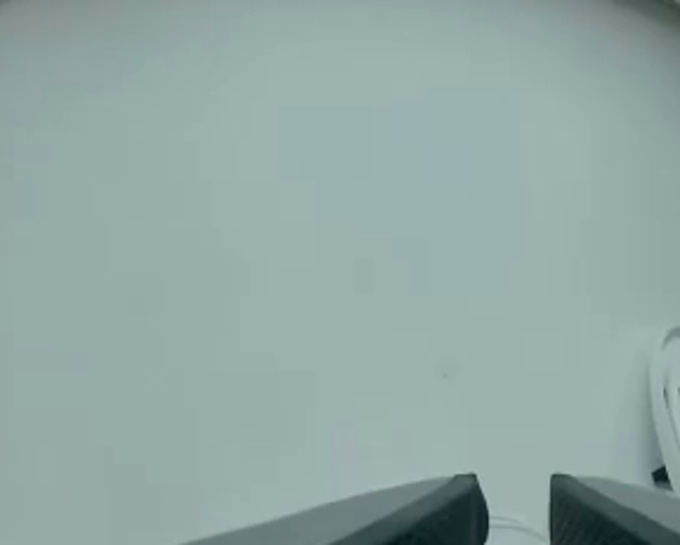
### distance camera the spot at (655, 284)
Somewhere near 82.5 cm.

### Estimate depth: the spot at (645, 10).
114.1 cm from the camera.

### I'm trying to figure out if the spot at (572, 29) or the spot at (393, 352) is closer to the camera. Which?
Going with the spot at (393, 352).

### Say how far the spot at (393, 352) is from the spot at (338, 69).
Approximately 76.5 cm.

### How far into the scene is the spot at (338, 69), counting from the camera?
Close to 97.1 cm.

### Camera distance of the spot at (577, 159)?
Estimated at 91.8 cm.

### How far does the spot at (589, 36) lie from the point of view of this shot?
Roughly 105.2 cm from the viewpoint.

